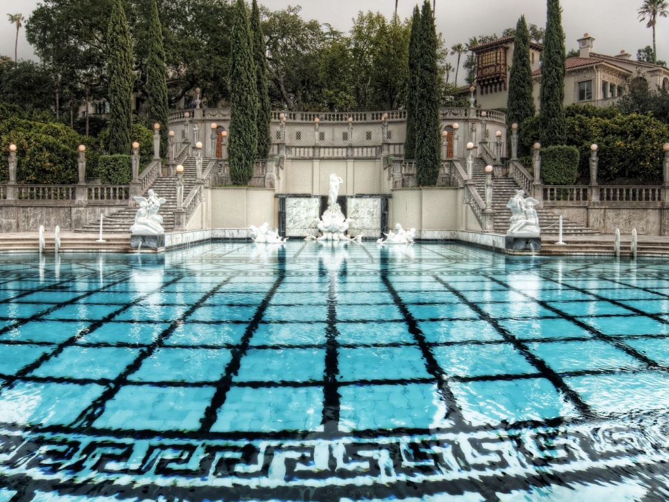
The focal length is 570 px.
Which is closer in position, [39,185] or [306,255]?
[306,255]

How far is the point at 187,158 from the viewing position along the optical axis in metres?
29.9

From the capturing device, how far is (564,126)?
2706cm

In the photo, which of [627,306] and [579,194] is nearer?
[627,306]

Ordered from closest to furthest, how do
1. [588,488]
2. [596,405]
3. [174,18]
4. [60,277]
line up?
[588,488]
[596,405]
[60,277]
[174,18]

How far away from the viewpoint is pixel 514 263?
14.7 metres

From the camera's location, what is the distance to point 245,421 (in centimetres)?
394

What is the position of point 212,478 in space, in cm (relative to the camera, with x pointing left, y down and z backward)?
(66, 122, -312)

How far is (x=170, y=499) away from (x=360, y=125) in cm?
3604

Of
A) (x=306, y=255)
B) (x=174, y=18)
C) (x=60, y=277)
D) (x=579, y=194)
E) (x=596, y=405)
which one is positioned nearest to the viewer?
(x=596, y=405)

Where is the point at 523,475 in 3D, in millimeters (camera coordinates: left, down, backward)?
(-1041, 1236, -3112)

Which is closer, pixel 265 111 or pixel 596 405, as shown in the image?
pixel 596 405

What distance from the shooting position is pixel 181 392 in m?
4.58

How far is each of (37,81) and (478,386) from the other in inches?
1617

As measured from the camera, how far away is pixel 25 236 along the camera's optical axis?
20.4 metres

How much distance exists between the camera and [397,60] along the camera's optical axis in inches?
1707

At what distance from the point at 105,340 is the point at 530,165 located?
26331 millimetres

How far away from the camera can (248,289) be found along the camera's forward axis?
402 inches

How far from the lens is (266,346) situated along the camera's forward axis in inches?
238

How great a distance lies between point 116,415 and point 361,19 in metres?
45.5

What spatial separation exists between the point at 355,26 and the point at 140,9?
15886 mm

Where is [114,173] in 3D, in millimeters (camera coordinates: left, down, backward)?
(10289, -3655, -27284)

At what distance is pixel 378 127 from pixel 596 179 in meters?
16.7
